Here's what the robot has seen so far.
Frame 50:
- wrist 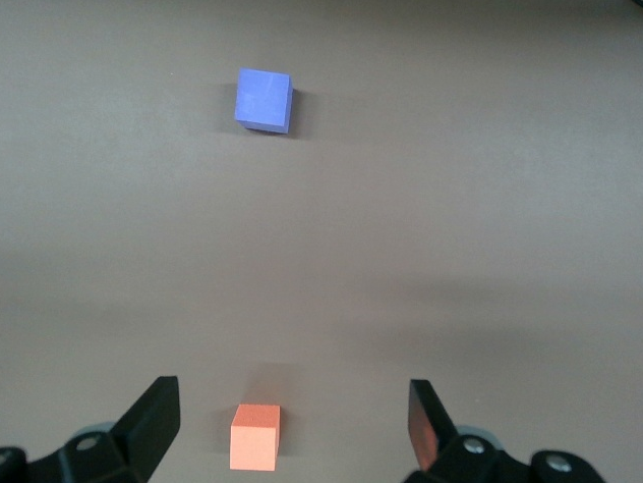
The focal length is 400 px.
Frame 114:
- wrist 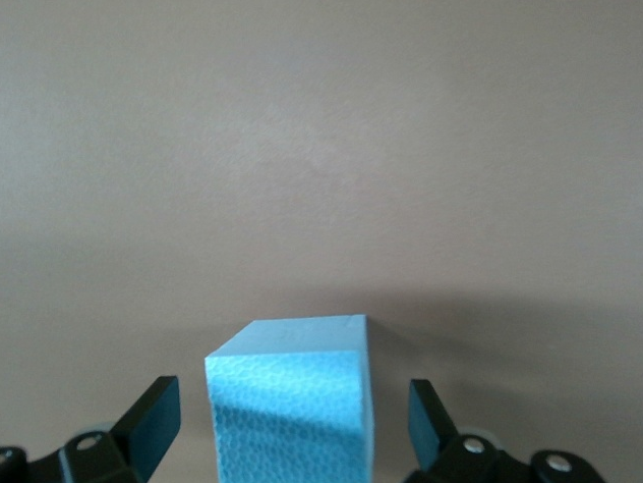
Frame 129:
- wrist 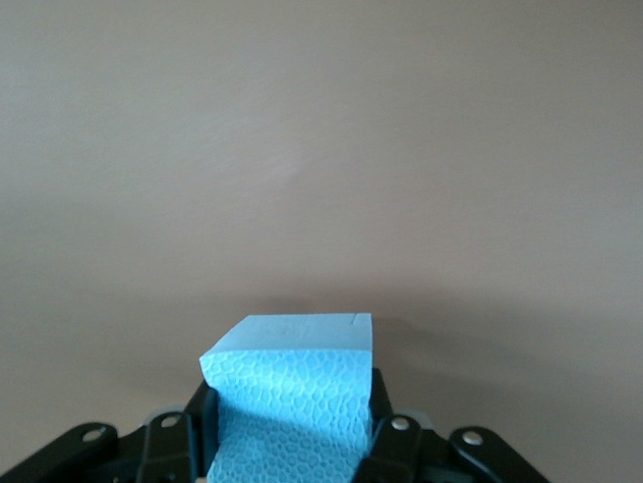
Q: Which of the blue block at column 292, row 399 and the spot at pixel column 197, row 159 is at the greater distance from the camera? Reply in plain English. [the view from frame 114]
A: Looks like the spot at pixel column 197, row 159.
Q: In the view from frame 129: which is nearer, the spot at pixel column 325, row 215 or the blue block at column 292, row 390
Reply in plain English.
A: I'd say the blue block at column 292, row 390.
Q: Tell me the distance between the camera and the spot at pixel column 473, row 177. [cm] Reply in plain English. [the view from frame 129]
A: The camera is 21.9 cm from the spot at pixel column 473, row 177.
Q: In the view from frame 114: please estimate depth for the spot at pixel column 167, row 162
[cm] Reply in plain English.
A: 21.4 cm, roughly.
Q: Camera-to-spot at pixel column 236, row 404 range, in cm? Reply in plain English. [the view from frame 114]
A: Somewhere near 14.0 cm.
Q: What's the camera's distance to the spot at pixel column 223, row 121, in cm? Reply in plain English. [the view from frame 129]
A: Depth: 22.7 cm.
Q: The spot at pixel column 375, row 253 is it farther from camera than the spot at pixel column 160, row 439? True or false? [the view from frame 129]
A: true
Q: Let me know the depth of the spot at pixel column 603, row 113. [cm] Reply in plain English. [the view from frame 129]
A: I'd say 21.3 cm.
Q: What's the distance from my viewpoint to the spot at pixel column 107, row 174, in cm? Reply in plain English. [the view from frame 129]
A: Around 23.3 cm.
